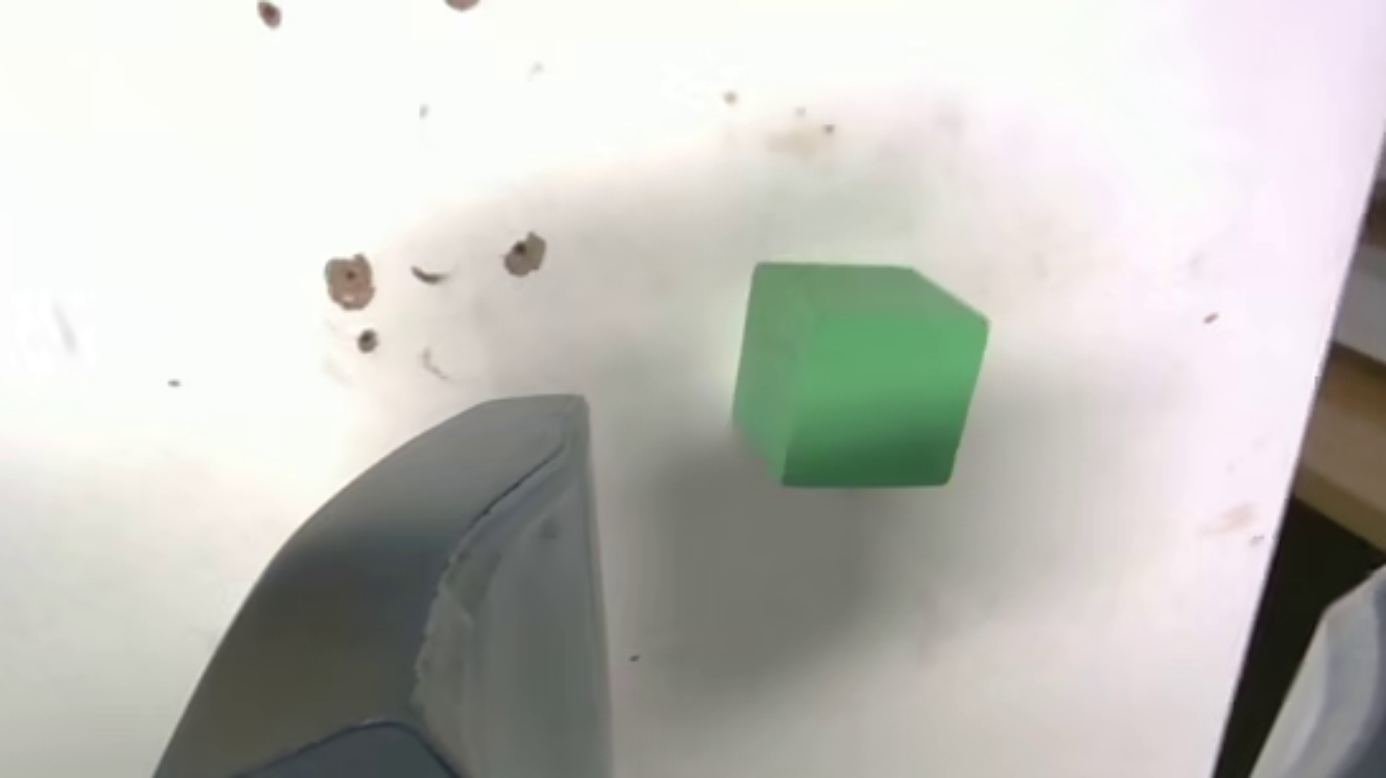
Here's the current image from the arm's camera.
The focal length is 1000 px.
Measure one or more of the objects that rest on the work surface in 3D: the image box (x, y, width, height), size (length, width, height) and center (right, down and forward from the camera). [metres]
- green cube: [735, 262, 254, 226], [0.041, 0.040, 0.042], [0.034, -0.006, 0.235] m

